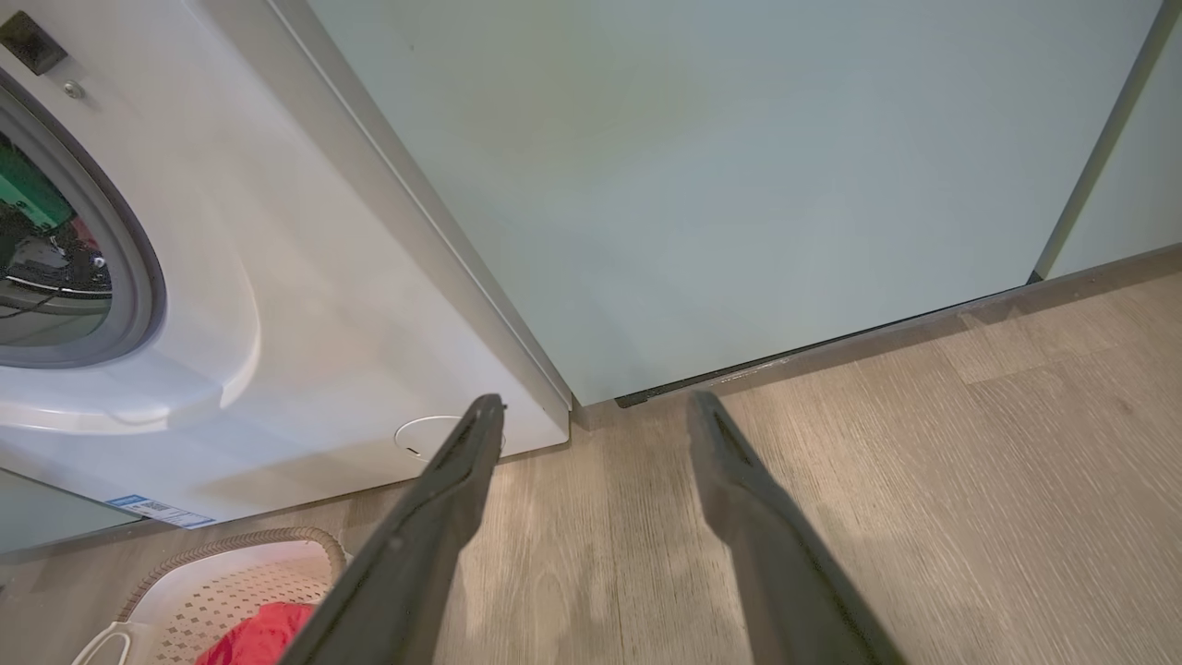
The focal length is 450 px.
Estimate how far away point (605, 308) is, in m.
0.346
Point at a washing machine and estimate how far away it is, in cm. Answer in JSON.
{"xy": [306, 304], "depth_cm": 30.7}
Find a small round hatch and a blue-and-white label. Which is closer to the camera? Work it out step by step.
Small round hatch: pixel (426, 435), depth ≈ 46.4 cm
Blue-and-white label: pixel (152, 507), depth ≈ 56.3 cm
Depths: 46.4 < 56.3
Answer: small round hatch
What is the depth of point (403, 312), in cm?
32.2
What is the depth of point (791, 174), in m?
0.273
